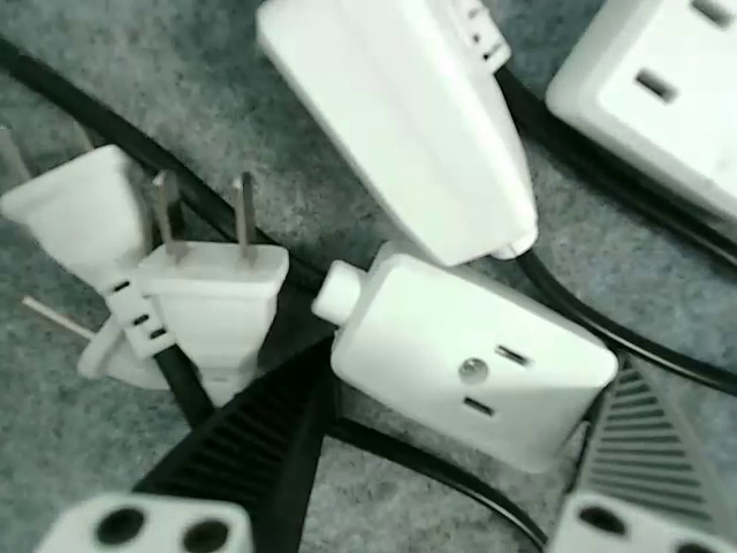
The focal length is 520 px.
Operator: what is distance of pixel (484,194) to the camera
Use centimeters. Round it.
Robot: 8cm.
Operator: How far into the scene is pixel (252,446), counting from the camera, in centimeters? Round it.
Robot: 9cm.
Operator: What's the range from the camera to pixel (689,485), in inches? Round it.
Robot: 3in.
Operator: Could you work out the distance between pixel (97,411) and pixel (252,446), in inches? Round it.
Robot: 2in.
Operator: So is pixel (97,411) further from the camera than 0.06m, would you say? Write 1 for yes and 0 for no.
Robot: 1
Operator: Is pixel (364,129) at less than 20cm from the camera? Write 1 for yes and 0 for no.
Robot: 1
